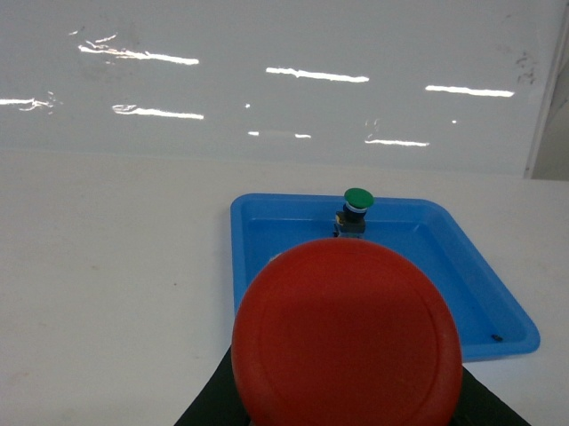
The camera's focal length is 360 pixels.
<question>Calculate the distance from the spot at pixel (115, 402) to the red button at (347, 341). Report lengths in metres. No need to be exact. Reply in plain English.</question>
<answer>I'd say 0.31m.</answer>
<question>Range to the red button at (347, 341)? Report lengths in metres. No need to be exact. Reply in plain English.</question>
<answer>Roughly 0.06m.</answer>
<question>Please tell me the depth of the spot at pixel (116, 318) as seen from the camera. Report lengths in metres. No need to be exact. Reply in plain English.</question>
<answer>About 0.36m from the camera.</answer>
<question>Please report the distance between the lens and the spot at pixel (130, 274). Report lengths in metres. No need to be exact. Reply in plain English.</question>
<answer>Roughly 0.40m from the viewpoint.</answer>
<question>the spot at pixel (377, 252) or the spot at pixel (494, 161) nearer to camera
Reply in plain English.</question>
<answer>The spot at pixel (377, 252) is closer.</answer>
